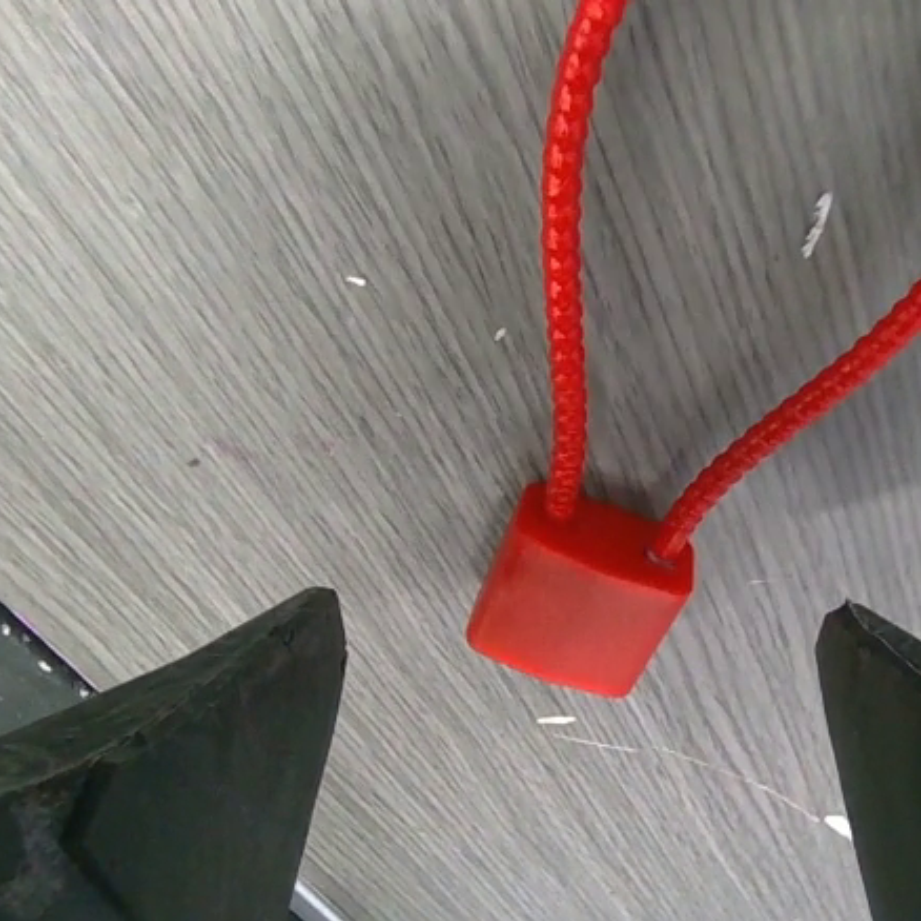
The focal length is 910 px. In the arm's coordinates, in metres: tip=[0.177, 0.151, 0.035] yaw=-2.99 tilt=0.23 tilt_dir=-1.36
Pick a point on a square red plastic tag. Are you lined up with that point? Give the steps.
Square red plastic tag: pixel (583, 600)
Going straight down, the gripper lands at: (581, 572)
Offset right in the image ~ 0.000 m
Offset up in the image ~ -0.006 m
Image right, in the arm's axes = (cos(yaw), sin(yaw)) = (cos(-2.99), sin(-2.99)) = (-0.989, -0.151)
Image up, in the arm's axes = (-sin(yaw), cos(yaw)) = (0.151, -0.989)
Move = offset right * image right + offset up * image up = 0.000 * (-0.989, -0.151) + (-0.006) * (0.151, -0.989) = (-0.001, 0.006) m
New position = tip + move = (0.177, 0.151) + (-0.001, 0.006) = (0.176, 0.157) m
Length of the move = sqrt((-0.001)**2 + 0.006**2) = 0.006 m
Lined up (within 0.02 m)? 0.006 < 0.02, so yes
